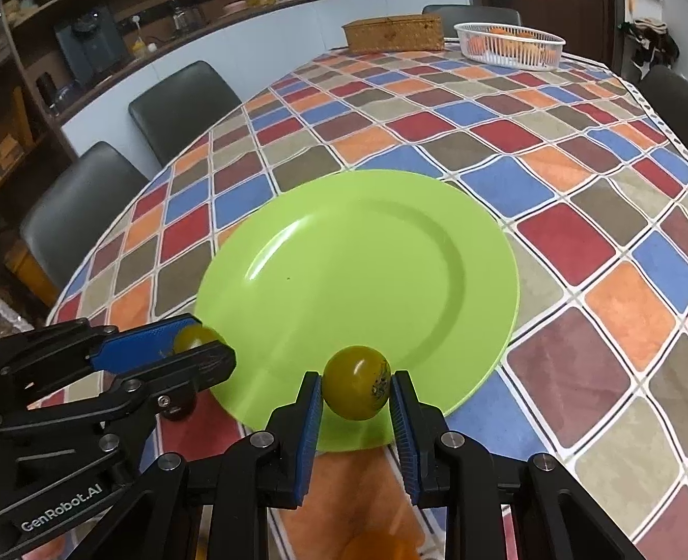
Of pixel (x=506, y=80) and pixel (x=338, y=345), the camera is farther from pixel (x=506, y=80).
Between pixel (x=259, y=320) and pixel (x=540, y=301), the nearer to the camera turns out to be pixel (x=540, y=301).
Pixel (x=543, y=320) lies at a distance from pixel (x=338, y=345) of about 5 in.
Judging by eye, pixel (x=278, y=367) is 7 in from the camera.
